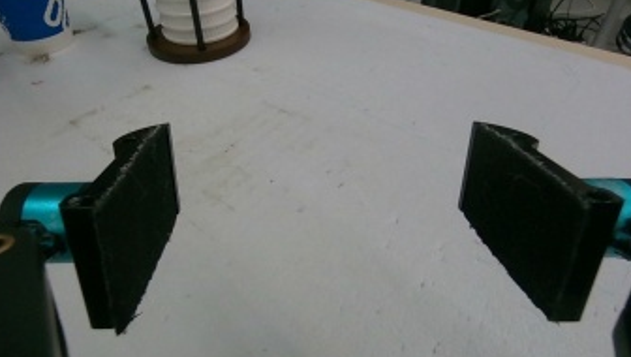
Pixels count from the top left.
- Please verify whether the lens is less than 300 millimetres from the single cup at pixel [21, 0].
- Nope
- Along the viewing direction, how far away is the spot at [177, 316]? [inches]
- 7.6 inches
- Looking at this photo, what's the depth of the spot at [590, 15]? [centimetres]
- 198.8 centimetres
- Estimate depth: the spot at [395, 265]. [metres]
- 0.216 metres
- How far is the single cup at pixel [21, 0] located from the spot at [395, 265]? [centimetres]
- 40.9 centimetres
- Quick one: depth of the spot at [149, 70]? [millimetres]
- 375 millimetres
